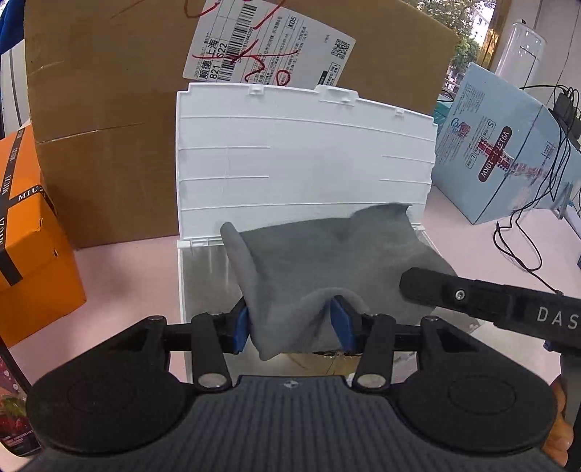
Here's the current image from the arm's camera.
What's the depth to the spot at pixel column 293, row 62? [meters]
about 0.186 meters
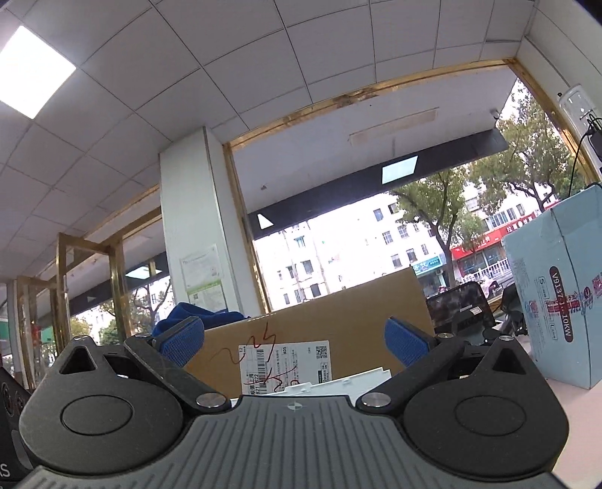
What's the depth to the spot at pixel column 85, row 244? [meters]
about 2.360 meters
